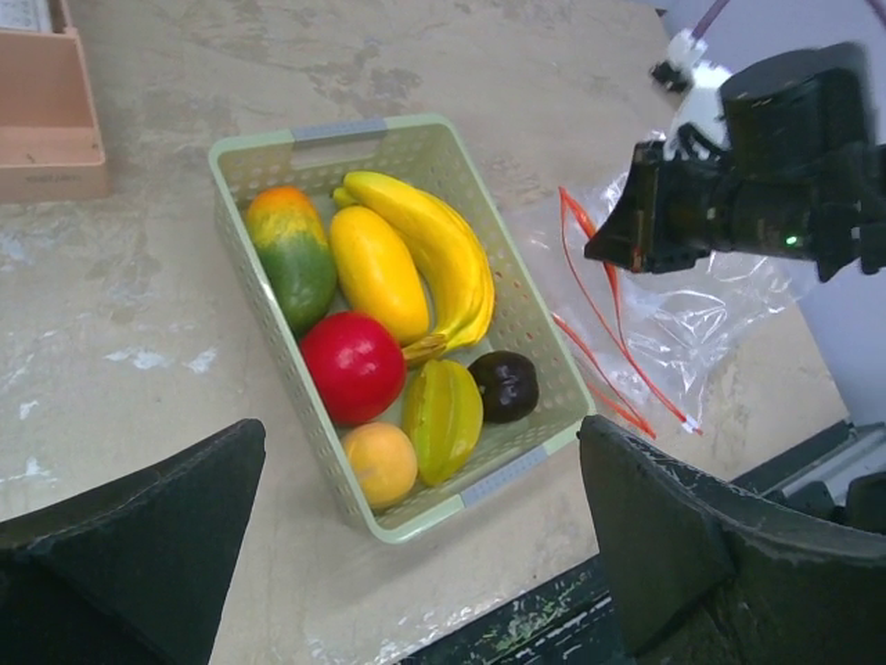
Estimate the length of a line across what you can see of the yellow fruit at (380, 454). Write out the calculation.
True size ≈ 5.6 cm
Edges: (367, 424), (401, 498)
Apparent size = √((401 - 367)² + (498 - 424)²) = 81 px
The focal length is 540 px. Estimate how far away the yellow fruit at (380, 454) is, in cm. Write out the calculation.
Depth = focal length · true size / apparent size = 540 · 5.6 / 81 = 37.3 cm
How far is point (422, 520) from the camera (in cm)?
34.3
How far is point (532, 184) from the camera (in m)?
0.606
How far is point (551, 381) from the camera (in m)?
0.457
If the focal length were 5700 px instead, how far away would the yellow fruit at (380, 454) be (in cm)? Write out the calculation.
Depth = focal length · true size / apparent size = 5700 · 5.6 / 81 = 394.1 cm
